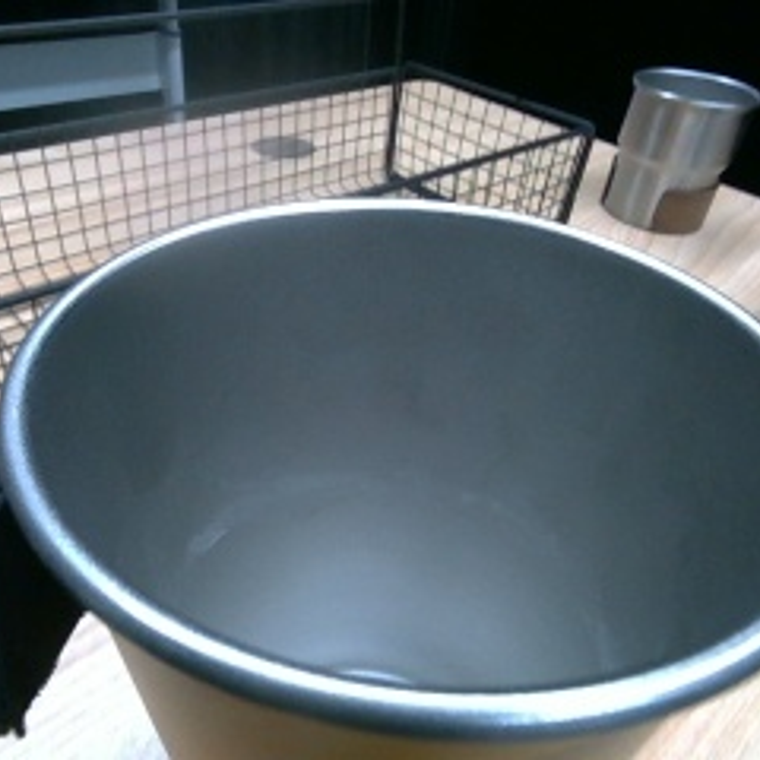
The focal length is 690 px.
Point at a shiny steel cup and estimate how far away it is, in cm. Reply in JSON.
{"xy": [688, 112], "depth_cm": 40.4}
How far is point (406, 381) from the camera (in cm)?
12.4
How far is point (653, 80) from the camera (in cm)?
45.1
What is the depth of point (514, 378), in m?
0.11
